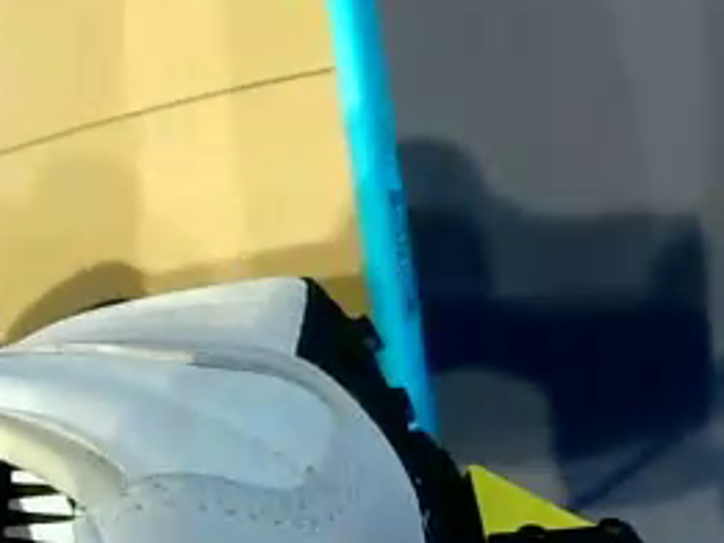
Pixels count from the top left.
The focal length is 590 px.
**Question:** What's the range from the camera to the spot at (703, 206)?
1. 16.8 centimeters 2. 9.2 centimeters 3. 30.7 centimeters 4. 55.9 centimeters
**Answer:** 3

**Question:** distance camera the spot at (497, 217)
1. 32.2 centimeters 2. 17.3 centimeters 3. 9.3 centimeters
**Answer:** 1

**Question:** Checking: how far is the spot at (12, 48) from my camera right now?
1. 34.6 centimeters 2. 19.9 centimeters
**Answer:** 1

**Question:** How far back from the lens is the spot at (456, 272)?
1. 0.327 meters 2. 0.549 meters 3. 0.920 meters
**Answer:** 1

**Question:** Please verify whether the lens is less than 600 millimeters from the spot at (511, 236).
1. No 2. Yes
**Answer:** 2

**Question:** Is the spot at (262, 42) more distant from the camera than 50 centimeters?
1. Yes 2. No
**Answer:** 2

